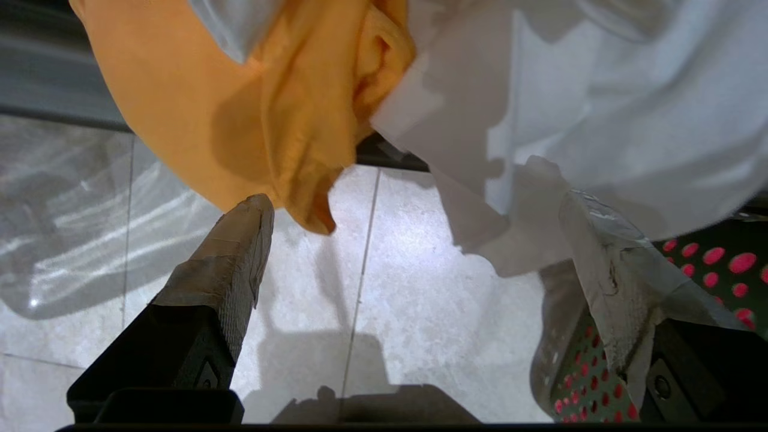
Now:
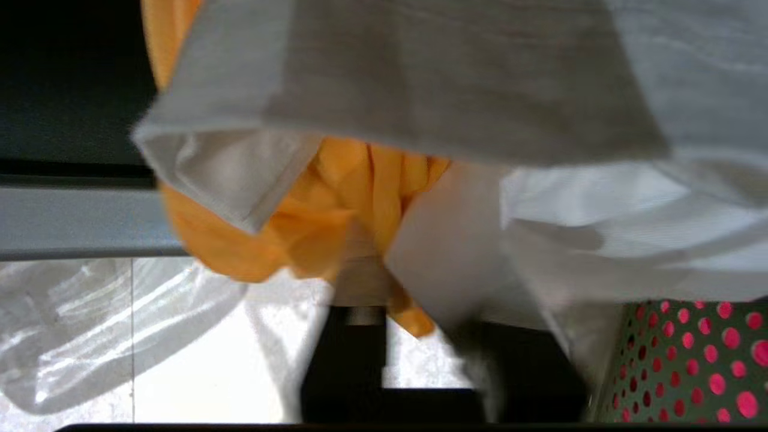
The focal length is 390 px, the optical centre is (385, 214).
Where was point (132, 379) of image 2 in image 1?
[123, 295]
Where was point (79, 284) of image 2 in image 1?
[77, 198]
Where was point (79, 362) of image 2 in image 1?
[73, 274]
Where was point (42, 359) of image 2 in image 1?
[37, 266]
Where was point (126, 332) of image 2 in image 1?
[120, 249]
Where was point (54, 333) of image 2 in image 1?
[50, 243]
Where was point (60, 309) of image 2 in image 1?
[57, 221]
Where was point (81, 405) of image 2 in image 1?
[73, 314]
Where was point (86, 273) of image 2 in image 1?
[84, 188]
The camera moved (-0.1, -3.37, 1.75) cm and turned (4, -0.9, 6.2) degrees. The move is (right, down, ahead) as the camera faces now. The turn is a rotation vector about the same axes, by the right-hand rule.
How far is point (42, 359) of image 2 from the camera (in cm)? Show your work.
Same point in image 1: (37, 266)
Lens distortion: small
Without the rotation = (37, 266) rotated by (-4, 0.9, -6.2) degrees = (52, 330)
Parallax in y = 330 - 359 = -29 px
Pixels from centre = 330 - 214 = 116 px
Depth = (focal length * move down - pixels from centre * move ahead) / parallax = (390 * (-3.37) - 116 * 1.75) / (-29) = (-1314.3 - 203) / (-29) = -1517.3 / (-29) = 52.3 cm
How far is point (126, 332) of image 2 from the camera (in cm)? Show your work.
Same point in image 1: (120, 249)
Lens distortion: small
Without the rotation = (120, 249) rotated by (-4, 0.9, -6.2) degrees = (133, 304)
Parallax in y = 304 - 332 = -28 px
Pixels from centre = 304 - 214 = 90 px
Depth = (focal length * move down - pixels from centre * move ahead) / parallax = (390 * (-3.37) - 90 * 1.75) / (-28) = (-1314.3 - 157.5) / (-28) = -1471.8 / (-28) = 52.6 cm
